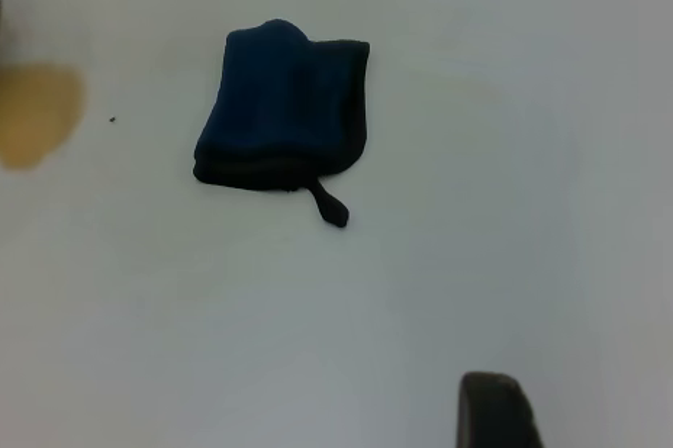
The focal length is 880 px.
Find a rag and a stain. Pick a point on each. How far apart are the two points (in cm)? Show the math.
Rag: at (282, 113), depth ≈ 56.4 cm
Stain: at (26, 113), depth ≈ 60.5 cm
Difference across the image ≈ 17.5 cm
Depth difference = 60.5 − 56.4 = 4.1 cm
Straight-line distance = √(difference across the image² + depth difference²) = √(17.5² + 4.1²) = 18.0 cm
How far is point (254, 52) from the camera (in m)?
0.59
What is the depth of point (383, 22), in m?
0.62
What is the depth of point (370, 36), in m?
0.61
